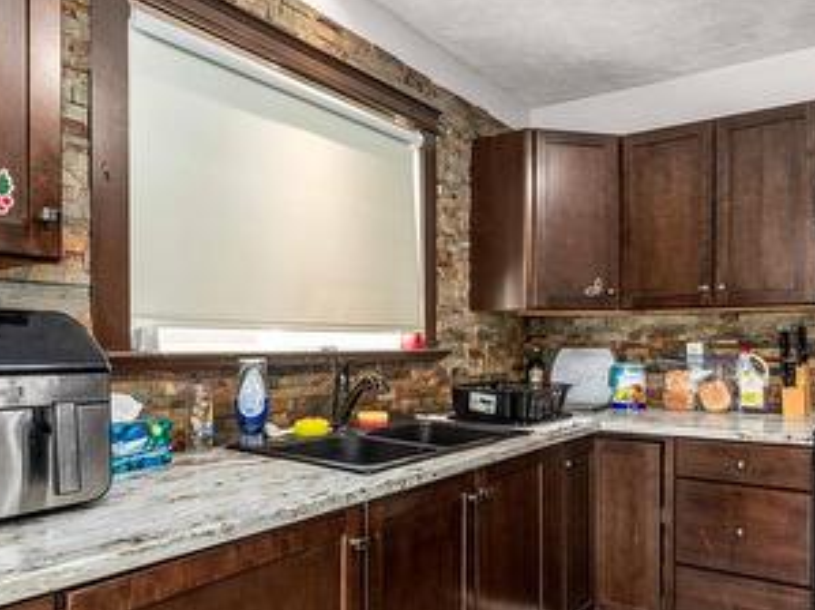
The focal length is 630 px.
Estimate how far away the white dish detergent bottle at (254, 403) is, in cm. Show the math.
Opposite edges: (252, 357), (252, 438)
Real size ~ 24.6 cm
Size in pixels = 438 - 357 = 81 px
Depth = focal length * real size / size in pixels = 630 * 24.6 / 81 = 191.3 cm
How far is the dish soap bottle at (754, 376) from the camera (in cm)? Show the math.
Opposite edges: (752, 348), (752, 412)
Real size ~ 29.8 cm
Size in pixels = 412 - 348 = 64 px
Depth = focal length * real size / size in pixels = 630 * 29.8 / 64 = 293.3 cm
